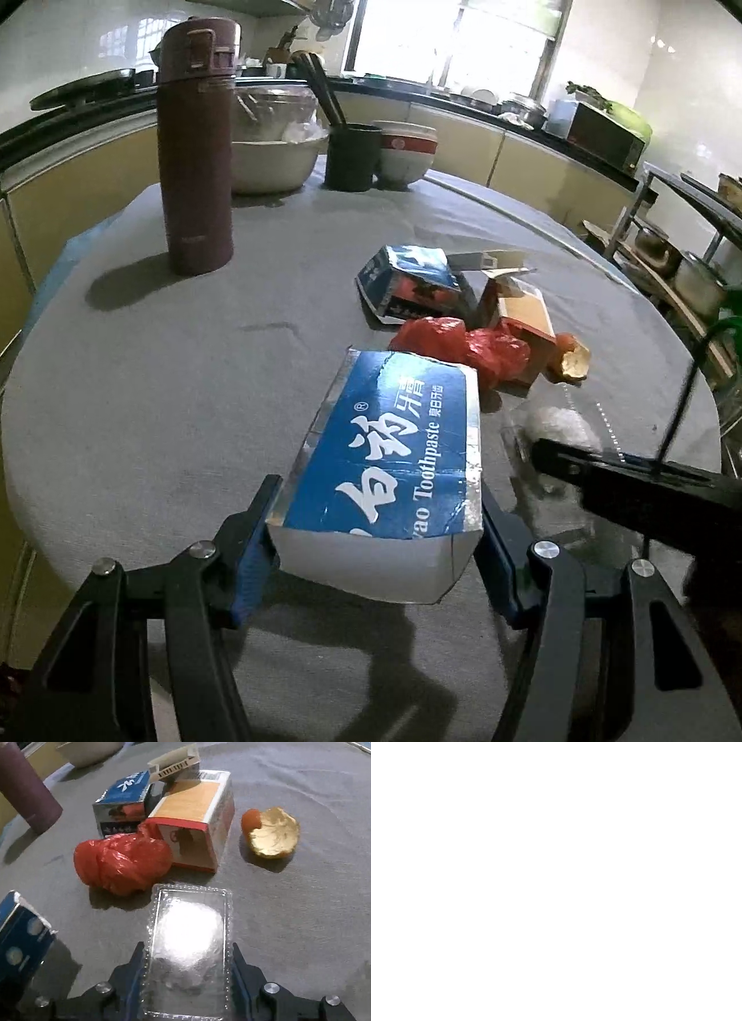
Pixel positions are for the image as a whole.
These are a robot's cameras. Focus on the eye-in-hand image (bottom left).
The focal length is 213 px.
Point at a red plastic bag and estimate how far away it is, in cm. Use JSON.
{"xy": [122, 862], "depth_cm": 14.5}
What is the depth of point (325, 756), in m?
0.226
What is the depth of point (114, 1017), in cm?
6.5
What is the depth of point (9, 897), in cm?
10.8
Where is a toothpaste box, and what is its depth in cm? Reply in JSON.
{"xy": [8, 945], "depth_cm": 8.9}
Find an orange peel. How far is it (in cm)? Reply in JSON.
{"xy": [274, 834], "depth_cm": 15.2}
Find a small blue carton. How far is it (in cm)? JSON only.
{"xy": [126, 796], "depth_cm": 18.7}
